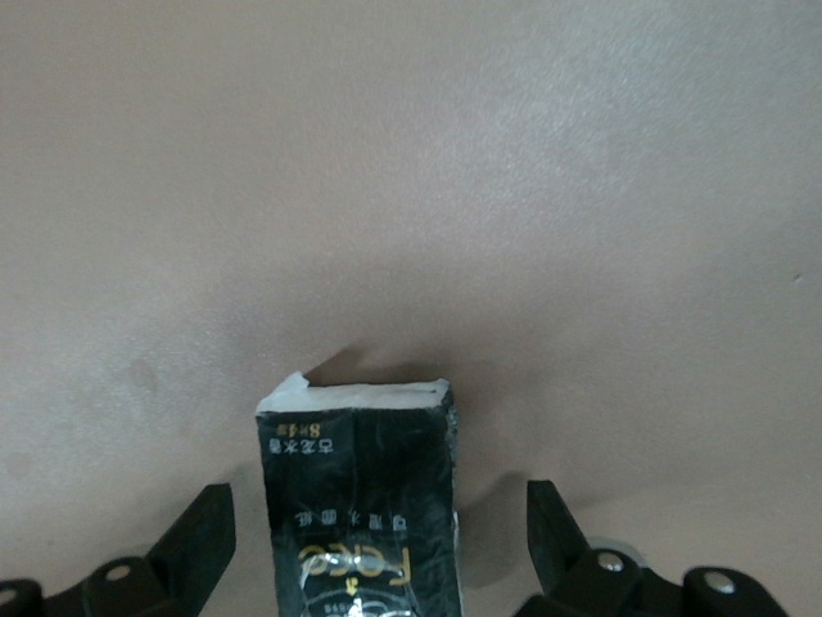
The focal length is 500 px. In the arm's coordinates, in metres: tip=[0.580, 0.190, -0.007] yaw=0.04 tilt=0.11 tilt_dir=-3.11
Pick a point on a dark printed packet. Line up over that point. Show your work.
Dark printed packet: pixel (357, 456)
Where the gripper would land: (381, 491)
Offset right in the picture ≈ -0.001 m
Offset up in the picture ≈ 0.024 m
Picture right, in the arm's axes = (cos(yaw), sin(yaw)) = (cos(0.04), sin(0.04)) = (0.999, 0.040)
Picture up, in the arm's axes = (-sin(yaw), cos(yaw)) = (-0.040, 0.999)
Move = offset right × picture right + offset up × picture up = -0.001 × (0.999, 0.040) + 0.024 × (-0.040, 0.999) = (-0.002, 0.024) m
New position = tip + move = (0.580, 0.190) + (-0.002, 0.024) = (0.578, 0.214) m
Length of the move = √((-0.002)² + 0.024²) = 0.024 m
Lined up before the move (within 0.02 m)? 0.024 ≥ 0.02, so no
